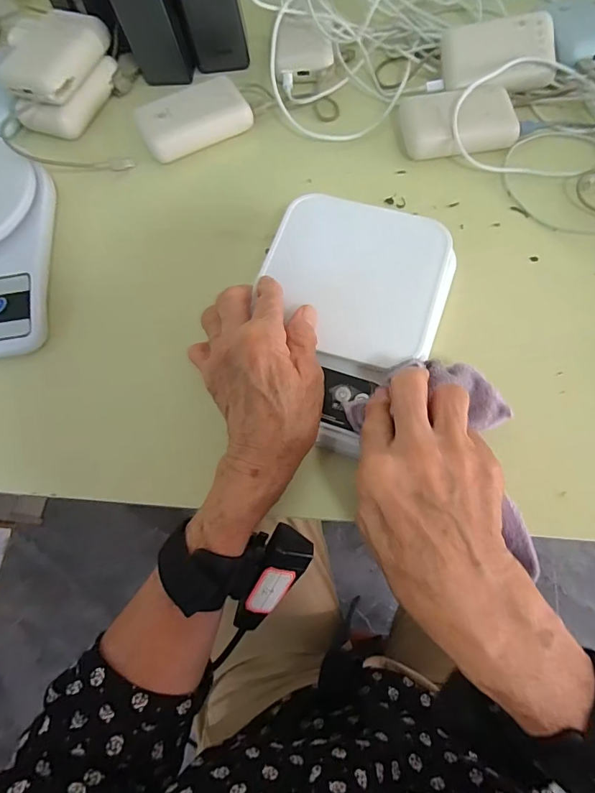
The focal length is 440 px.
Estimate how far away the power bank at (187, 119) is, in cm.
41.5
